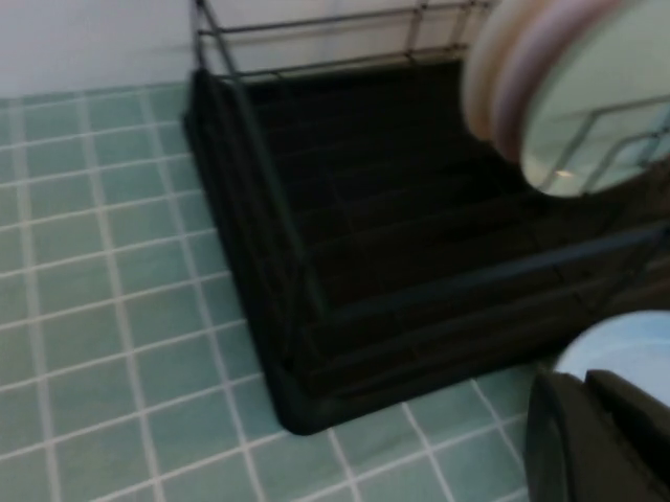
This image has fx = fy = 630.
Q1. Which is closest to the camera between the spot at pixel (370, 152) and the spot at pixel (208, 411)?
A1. the spot at pixel (208, 411)

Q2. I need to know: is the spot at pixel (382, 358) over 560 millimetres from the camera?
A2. nope

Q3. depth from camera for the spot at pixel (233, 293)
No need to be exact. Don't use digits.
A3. four hundred twenty-nine millimetres

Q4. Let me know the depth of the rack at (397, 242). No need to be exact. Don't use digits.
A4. four hundred sixty-nine millimetres

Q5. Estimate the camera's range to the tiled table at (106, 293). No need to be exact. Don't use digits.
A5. four hundred sixteen millimetres

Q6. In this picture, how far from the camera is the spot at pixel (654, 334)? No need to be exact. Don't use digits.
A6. four hundred twenty-three millimetres

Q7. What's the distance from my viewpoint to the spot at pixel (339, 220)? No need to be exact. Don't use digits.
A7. four hundred seventy-three millimetres

